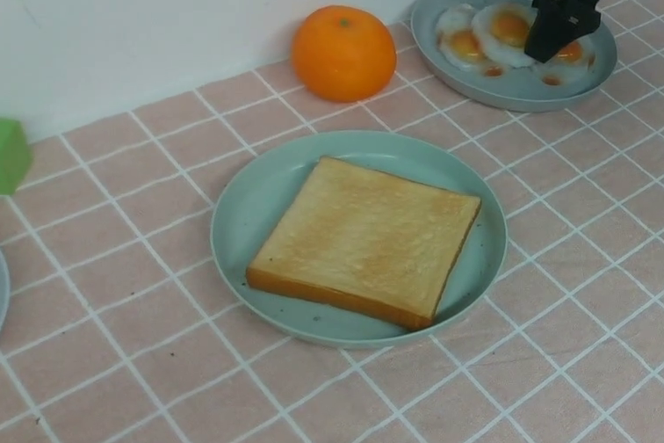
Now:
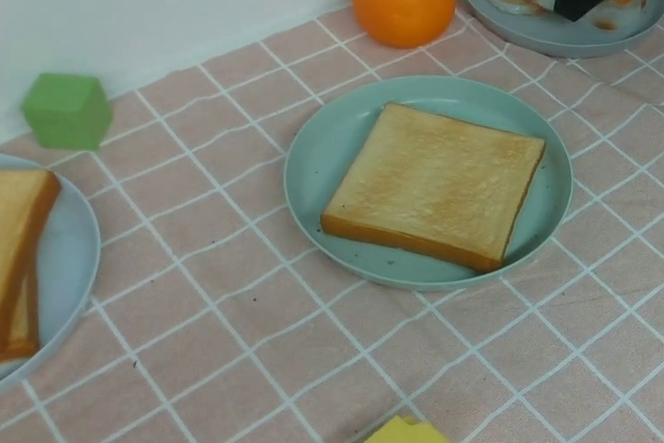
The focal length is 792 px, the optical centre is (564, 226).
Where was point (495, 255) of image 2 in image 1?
[426, 312]
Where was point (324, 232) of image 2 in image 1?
[249, 286]
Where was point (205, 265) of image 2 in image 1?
[121, 317]
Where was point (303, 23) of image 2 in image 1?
[240, 73]
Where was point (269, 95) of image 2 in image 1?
[201, 144]
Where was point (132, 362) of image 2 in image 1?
[34, 419]
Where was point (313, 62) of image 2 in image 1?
[248, 113]
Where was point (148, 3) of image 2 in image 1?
[80, 48]
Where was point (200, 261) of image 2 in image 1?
[117, 314]
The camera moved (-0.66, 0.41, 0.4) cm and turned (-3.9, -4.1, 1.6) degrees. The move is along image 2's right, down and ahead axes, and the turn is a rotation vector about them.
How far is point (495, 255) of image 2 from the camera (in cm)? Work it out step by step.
Same point in image 1: (426, 312)
Lens distortion: small
Without the rotation = (426, 312) rotated by (3.9, 4.1, -1.6) degrees = (486, 260)
Disparity in x = 486 − 495 = -9 px, too small to triangulate
Estimated depth ≈ 50.4 cm
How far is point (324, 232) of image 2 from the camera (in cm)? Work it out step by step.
Same point in image 1: (249, 286)
Lens distortion: small
Without the rotation = (249, 286) rotated by (3.9, 4.1, -1.6) degrees = (315, 239)
Disparity in x = 315 − 324 = -9 px, too small to triangulate
Estimated depth ≈ 52.8 cm
